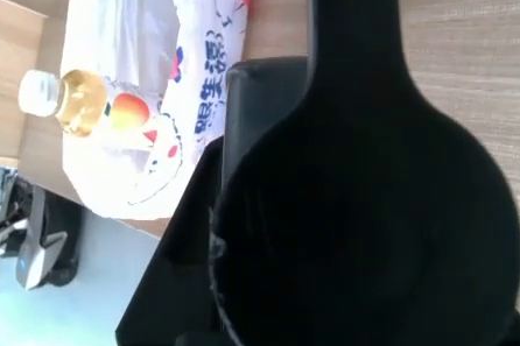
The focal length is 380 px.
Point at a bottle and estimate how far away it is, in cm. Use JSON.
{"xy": [98, 105], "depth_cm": 36.7}
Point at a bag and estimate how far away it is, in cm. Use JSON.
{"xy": [128, 42], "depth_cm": 47.2}
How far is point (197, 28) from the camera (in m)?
0.35
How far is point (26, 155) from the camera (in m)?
0.75
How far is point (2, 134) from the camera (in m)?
0.74
